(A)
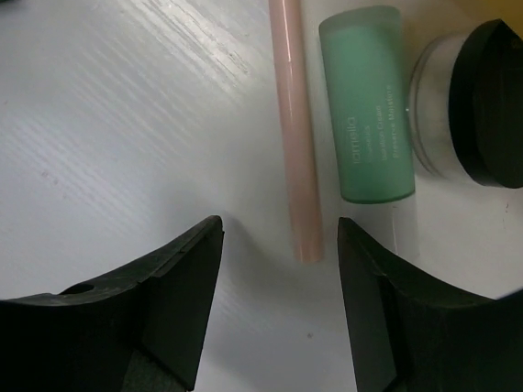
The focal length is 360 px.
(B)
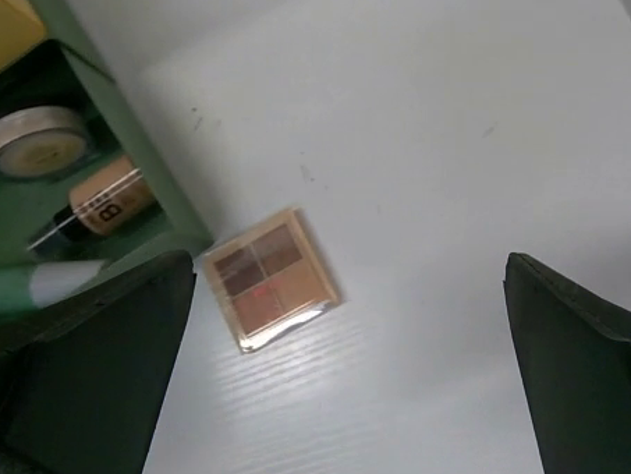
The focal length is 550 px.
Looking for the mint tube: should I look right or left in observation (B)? left
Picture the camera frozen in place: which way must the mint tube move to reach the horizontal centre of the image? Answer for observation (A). left
